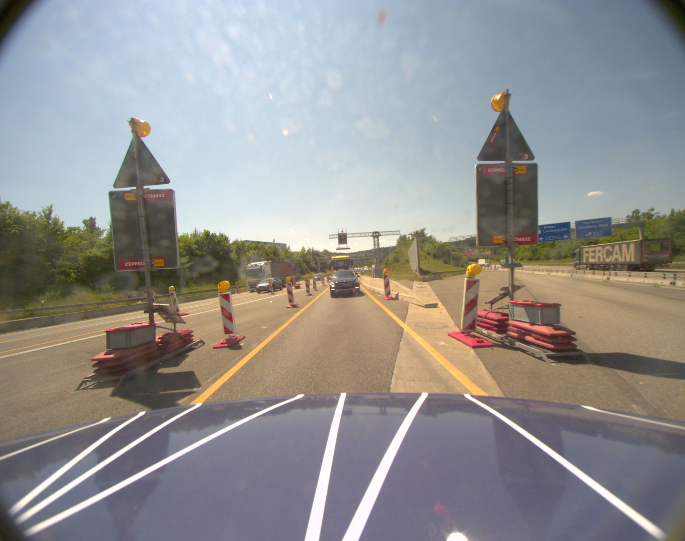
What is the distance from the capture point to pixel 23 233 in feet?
82.6

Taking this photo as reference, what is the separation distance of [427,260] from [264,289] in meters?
41.7

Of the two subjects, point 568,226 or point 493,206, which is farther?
point 568,226

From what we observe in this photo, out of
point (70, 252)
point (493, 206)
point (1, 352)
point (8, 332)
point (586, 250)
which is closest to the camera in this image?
point (493, 206)

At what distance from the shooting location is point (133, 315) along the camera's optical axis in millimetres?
15706

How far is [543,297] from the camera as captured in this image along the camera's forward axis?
36.2ft

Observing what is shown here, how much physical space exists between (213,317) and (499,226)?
40.1 ft

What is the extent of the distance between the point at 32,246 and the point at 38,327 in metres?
22.3

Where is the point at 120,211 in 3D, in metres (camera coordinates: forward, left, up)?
(4.74, 4.40, 1.22)

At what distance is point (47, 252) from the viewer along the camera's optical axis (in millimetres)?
26797

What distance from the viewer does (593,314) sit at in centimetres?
714

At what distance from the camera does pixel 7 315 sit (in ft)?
64.1

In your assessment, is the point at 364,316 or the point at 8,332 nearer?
the point at 364,316

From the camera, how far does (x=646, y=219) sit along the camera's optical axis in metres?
49.7

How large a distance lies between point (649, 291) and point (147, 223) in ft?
68.3

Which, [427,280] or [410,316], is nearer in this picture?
[410,316]

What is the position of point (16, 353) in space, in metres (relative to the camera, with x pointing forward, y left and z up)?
(7.31, 9.95, -2.43)

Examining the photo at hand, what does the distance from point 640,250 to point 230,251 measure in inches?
2494

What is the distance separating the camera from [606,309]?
7.84 meters

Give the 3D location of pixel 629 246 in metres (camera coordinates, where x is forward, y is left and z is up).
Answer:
(30.03, -35.61, 3.38)

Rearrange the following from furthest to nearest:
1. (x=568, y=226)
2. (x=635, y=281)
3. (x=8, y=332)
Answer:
(x=568, y=226)
(x=635, y=281)
(x=8, y=332)

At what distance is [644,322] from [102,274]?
4414cm

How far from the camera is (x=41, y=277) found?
83.7 feet
